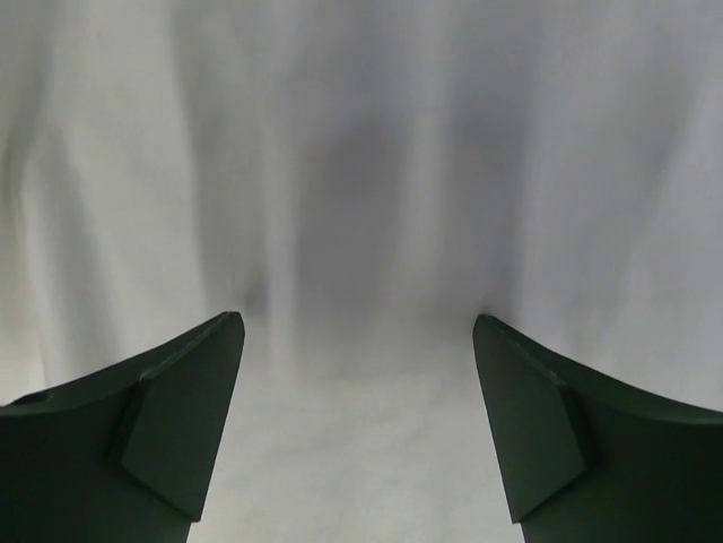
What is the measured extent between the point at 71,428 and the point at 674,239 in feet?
0.511

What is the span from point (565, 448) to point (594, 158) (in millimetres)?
82

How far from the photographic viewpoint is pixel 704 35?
0.110 m

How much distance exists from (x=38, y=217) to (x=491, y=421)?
163 millimetres

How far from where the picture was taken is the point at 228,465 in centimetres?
19.2

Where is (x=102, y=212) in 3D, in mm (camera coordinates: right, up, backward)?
(-87, 20, -147)

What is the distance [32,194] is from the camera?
14.7 cm

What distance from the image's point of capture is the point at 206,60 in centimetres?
12.4

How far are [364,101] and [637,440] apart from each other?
10.3 centimetres

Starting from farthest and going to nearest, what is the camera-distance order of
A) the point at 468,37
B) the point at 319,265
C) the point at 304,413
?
the point at 304,413
the point at 319,265
the point at 468,37

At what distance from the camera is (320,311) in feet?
0.507

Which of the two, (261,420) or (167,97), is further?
(261,420)

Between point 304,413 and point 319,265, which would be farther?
point 304,413

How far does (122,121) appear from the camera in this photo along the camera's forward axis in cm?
13.4

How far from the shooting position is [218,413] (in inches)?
5.05

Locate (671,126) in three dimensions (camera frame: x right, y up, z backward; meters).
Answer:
(0.084, 0.039, -0.119)

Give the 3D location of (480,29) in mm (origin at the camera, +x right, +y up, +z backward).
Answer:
(31, 63, -115)

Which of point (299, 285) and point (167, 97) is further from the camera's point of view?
point (299, 285)

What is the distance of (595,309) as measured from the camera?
5.66 inches

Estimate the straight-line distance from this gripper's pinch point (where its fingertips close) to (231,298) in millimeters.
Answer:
45

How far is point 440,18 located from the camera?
0.376 feet

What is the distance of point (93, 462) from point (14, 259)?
0.127m

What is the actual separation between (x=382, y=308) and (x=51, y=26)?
0.422 ft

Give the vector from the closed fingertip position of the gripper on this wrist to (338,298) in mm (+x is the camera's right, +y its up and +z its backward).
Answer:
(-6, 9, -2)

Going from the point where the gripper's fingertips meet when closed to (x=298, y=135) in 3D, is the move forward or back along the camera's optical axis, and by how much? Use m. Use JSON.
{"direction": "back", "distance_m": 0.019}

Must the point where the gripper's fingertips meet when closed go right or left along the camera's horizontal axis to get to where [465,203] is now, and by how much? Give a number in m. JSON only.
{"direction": "right", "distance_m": 0.034}

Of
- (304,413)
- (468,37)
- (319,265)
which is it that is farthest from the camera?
(304,413)
